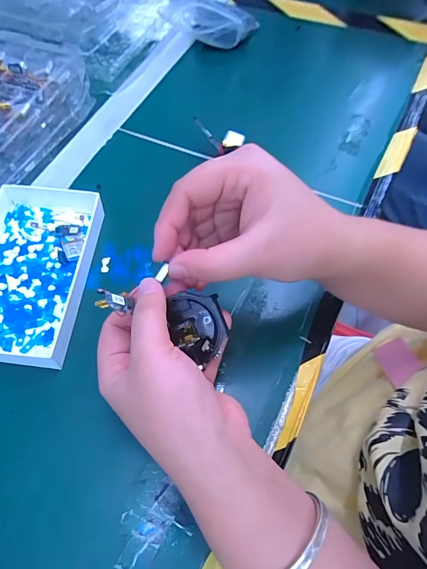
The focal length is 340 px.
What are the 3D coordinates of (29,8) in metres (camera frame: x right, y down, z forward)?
(-0.229, -0.319, 0.479)

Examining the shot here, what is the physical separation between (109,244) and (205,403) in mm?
226

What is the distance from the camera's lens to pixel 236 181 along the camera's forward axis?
0.21m

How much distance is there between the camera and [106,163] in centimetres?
41.2

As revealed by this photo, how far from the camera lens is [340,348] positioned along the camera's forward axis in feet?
1.52

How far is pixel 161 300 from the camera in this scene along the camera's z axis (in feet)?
0.64

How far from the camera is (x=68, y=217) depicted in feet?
1.16

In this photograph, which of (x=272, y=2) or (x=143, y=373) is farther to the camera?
(x=272, y=2)

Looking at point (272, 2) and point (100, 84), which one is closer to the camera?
point (100, 84)

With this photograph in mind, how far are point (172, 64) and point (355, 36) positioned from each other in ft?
0.81

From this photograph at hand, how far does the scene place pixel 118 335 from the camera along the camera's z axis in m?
0.21

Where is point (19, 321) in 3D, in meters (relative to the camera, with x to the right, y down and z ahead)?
(-0.173, 0.035, 0.283)

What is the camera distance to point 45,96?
0.40 m

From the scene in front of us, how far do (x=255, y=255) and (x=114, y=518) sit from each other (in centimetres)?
20.0

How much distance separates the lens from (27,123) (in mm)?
384

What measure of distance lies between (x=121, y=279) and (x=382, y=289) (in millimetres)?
214

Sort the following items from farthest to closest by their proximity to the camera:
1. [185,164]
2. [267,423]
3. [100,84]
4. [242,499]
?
1. [100,84]
2. [185,164]
3. [267,423]
4. [242,499]

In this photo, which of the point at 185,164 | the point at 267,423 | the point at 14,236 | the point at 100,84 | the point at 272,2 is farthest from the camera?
the point at 272,2

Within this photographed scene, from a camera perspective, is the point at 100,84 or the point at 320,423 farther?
the point at 100,84

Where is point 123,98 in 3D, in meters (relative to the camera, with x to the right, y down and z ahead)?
(-0.117, -0.215, 0.476)

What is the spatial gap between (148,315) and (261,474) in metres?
0.10

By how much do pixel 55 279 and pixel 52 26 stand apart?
13.61 inches

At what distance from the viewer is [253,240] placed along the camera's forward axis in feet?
0.68
